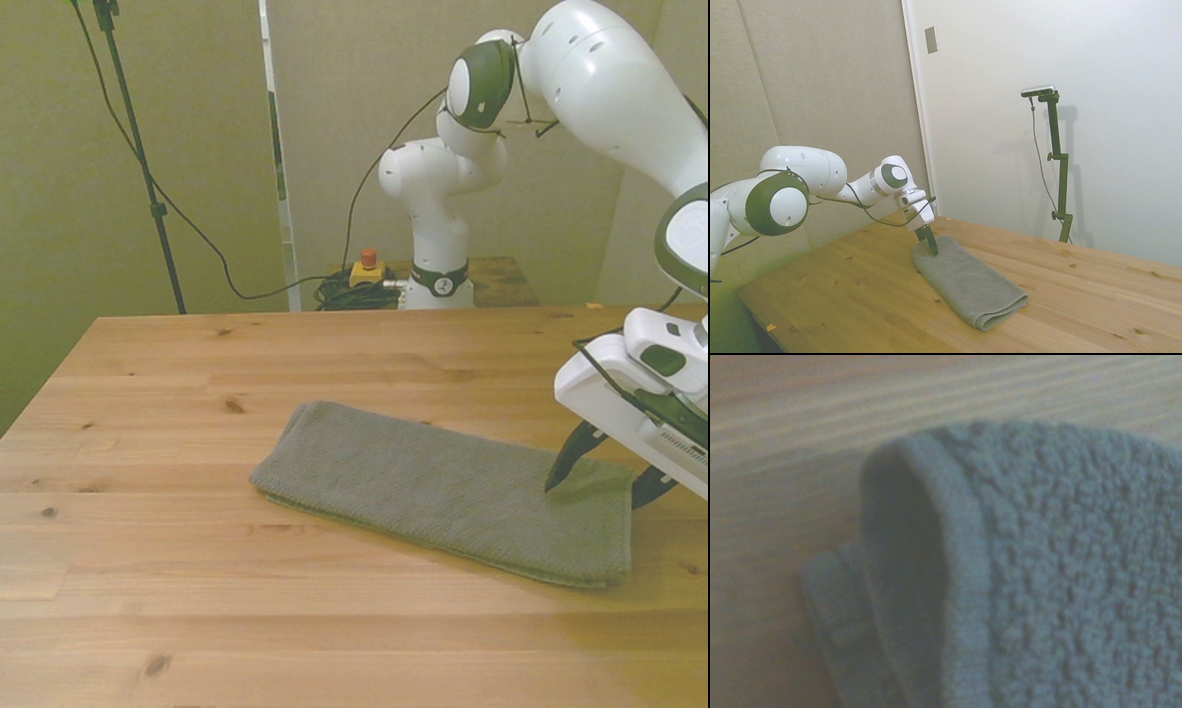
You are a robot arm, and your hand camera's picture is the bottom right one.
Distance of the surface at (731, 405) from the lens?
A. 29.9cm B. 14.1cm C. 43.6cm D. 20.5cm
B
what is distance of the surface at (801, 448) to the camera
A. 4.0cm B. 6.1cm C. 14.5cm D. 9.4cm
C
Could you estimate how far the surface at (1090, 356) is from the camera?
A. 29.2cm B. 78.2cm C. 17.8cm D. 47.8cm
C
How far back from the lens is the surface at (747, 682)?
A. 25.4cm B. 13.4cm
B
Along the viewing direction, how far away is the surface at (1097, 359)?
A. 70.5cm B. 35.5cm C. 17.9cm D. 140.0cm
C
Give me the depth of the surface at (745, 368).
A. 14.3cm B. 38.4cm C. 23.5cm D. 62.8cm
A
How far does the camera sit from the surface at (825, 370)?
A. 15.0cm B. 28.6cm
A
